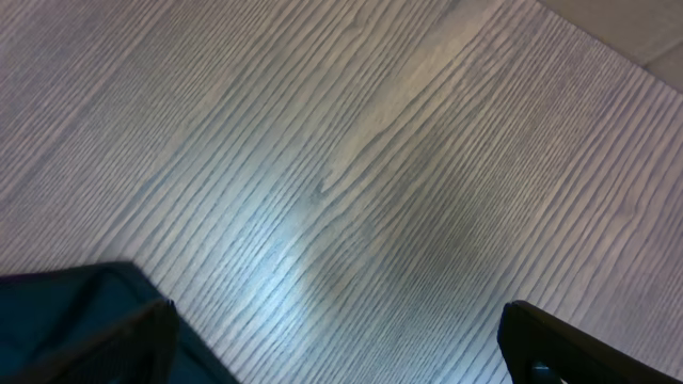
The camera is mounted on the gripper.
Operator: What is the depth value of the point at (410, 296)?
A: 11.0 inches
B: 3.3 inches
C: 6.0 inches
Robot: A
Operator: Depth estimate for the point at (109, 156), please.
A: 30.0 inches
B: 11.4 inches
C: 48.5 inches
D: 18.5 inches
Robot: B
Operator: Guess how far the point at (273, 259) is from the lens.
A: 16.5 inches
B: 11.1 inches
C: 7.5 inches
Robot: B
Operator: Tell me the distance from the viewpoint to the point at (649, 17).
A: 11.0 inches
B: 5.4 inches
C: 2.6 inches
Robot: A
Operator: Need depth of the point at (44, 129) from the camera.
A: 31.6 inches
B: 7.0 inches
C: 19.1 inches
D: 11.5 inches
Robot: D
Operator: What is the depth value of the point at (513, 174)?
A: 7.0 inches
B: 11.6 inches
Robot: B
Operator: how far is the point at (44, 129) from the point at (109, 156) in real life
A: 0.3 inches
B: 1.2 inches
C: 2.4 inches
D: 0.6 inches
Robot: C
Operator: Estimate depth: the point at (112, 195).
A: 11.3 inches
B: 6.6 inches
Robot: A
